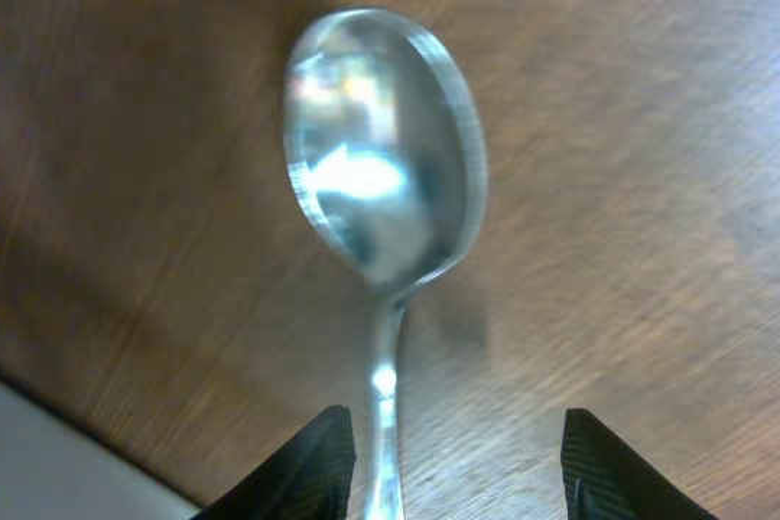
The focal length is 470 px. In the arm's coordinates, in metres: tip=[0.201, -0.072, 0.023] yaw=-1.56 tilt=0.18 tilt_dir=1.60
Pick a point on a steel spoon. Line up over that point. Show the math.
Steel spoon: at (384, 143)
Going straight down, the gripper lands at: (477, 332)
Error right in the picture ≈ -0.021 m
Error up in the picture ≈ 0.050 m
Picture right, in the arm's axes = (cos(yaw), sin(yaw)) = (cos(-1.56), sin(-1.56)) = (0.011, -1.000)
Picture up, in the arm's axes = (-sin(yaw), cos(yaw)) = (1.000, 0.011)
Move = error right × picture right + error up × picture up = -0.021 × (0.011, -1.000) + 0.050 × (1.000, 0.011) = (0.050, 0.022) m
Target = tip + move = (0.201, -0.072) + (0.050, 0.022) = (0.251, -0.050) m
Length of the move = √(0.050² + 0.022²) = 0.055 m
Lined up to begin with (within 0.02 m)? 0.055 ≥ 0.02, so no
